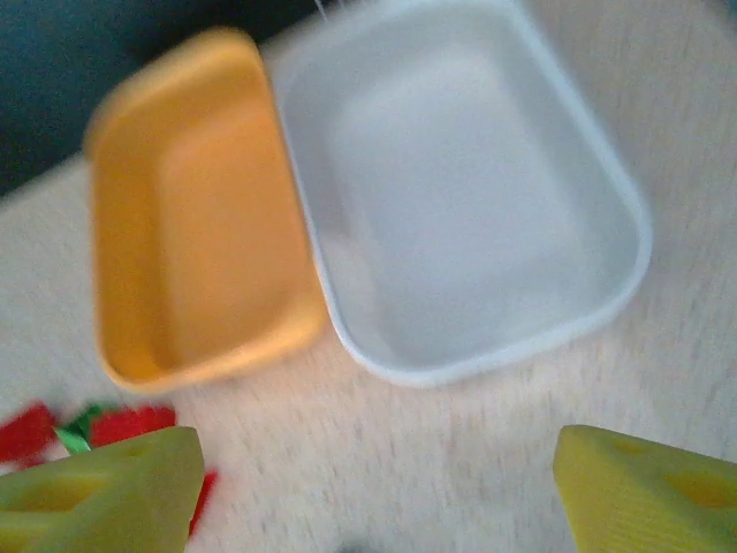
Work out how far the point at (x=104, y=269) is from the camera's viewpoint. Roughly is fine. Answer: 319 mm.
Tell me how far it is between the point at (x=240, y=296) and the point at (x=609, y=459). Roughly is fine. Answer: approx 303 mm
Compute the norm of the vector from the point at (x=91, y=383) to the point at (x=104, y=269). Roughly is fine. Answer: approx 115 mm
